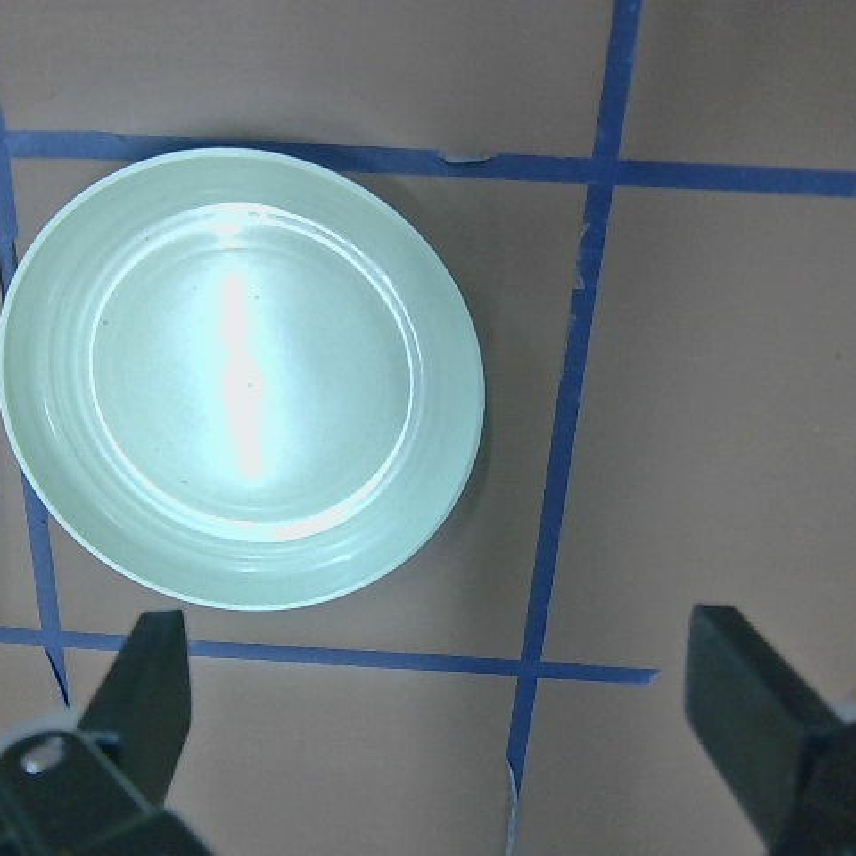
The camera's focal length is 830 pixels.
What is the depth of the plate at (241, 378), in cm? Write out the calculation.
Real span ≈ 19.5 cm
Edge pixels: (5, 301), (472, 456)
Span in the image = √((472 - 5)² + (456 - 301)²) = 492 px
Depth = focal length · real span / span in the image = 830 · 19.5 / 492 = 32.9 cm
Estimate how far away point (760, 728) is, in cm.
11.7
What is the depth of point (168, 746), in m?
0.130
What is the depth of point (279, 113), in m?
0.318
